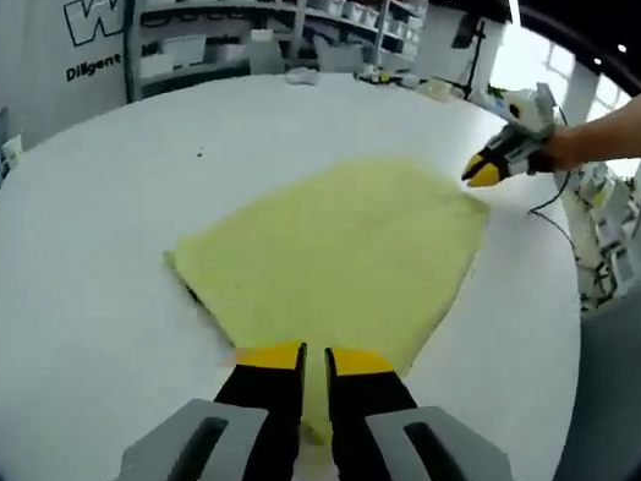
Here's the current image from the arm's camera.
depth at the surface at (349, 158) (meters)	0.40
depth reading for the surface at (283, 65) (meters)	1.93
camera depth of the surface at (217, 206) (meters)	0.27
farther from lens, the surface at (132, 389) or the surface at (204, 53)	surface at (204, 53)
measured depth of the surface at (350, 36) (meters)	3.03
lens-to-surface at (261, 56) distance (meters)	1.75
